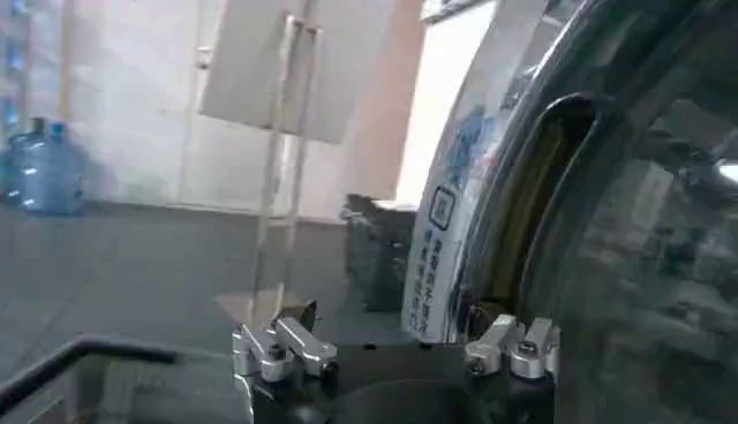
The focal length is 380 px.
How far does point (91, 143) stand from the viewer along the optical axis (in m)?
2.894

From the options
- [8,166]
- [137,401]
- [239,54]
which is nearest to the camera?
[137,401]

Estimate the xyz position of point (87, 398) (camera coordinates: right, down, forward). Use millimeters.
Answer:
(-467, 291, 616)

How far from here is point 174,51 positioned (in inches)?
116.43

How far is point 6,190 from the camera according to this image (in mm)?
2496

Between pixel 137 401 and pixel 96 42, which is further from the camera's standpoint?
pixel 96 42

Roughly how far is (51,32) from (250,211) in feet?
6.170

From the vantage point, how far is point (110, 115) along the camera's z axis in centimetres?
290.4

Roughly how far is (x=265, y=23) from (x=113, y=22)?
7.979 feet

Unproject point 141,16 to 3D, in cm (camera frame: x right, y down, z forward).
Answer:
(-176.3, -153.9, 286.6)

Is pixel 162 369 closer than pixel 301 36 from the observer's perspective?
Yes

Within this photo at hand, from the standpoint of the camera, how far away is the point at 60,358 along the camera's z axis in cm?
59.0

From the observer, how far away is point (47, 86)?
9.065ft

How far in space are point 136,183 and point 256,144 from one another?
98.6 cm

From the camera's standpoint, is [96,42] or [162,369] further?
[96,42]

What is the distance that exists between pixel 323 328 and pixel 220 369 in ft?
2.222

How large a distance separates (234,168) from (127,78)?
1.019 meters

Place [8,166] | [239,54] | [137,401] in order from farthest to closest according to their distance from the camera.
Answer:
[8,166] → [239,54] → [137,401]

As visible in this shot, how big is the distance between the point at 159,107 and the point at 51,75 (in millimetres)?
724

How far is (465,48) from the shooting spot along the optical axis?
1734 millimetres

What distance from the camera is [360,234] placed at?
1568 mm

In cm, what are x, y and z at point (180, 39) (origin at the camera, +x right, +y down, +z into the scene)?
(-150.9, -140.5, 295.8)

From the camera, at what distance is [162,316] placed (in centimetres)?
127.0
